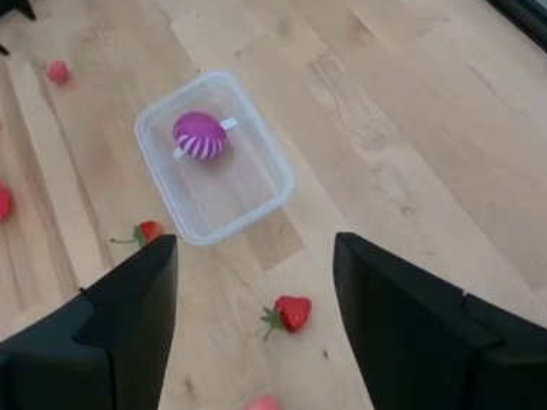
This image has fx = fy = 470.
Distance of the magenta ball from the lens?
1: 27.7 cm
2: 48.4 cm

2

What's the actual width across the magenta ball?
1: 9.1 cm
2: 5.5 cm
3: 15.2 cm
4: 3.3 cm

2

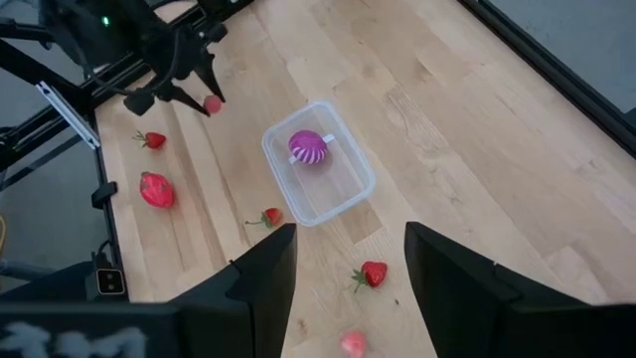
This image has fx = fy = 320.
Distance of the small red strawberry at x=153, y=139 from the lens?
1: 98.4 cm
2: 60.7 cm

2

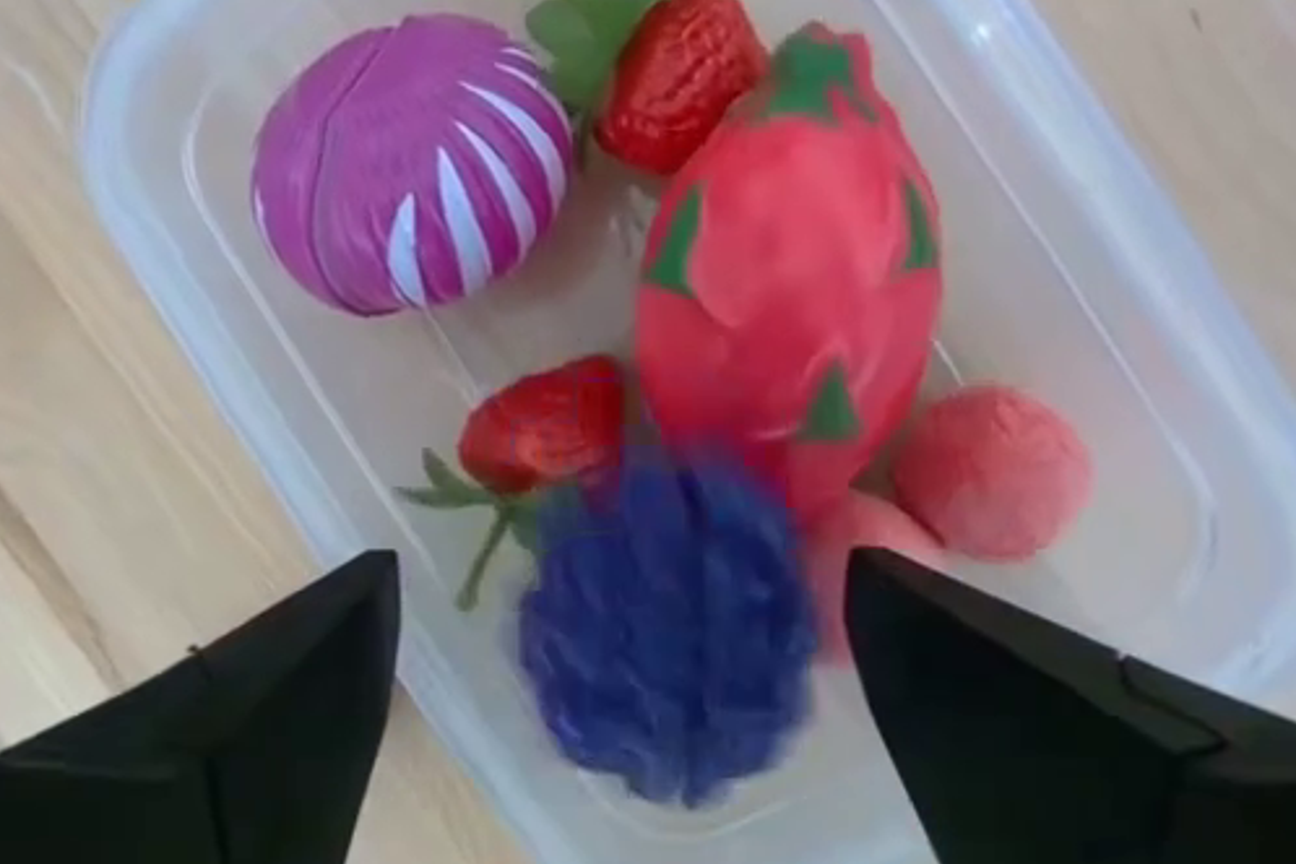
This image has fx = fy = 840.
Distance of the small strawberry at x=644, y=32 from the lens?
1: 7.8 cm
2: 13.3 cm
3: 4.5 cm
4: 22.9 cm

2

